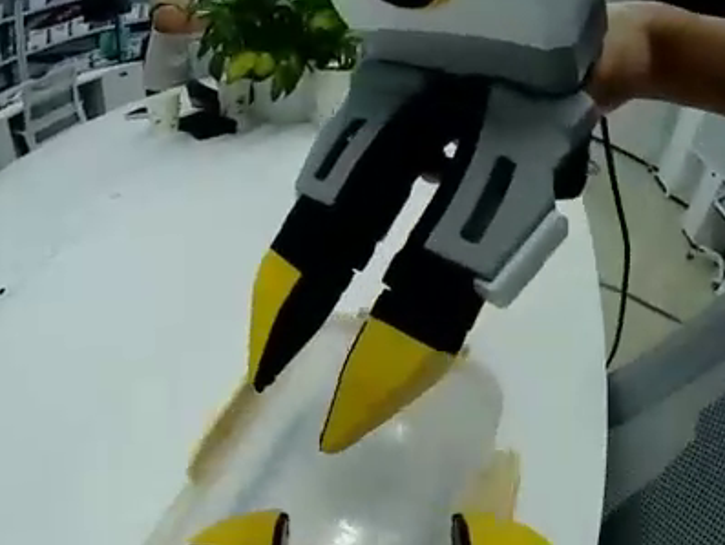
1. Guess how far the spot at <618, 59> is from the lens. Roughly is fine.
Looks like 4 in.
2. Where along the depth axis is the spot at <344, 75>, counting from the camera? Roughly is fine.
The depth is 25 in.
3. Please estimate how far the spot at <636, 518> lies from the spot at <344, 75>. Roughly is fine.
roughly 28 in
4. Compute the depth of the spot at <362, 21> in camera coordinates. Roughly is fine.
4 in from the camera.
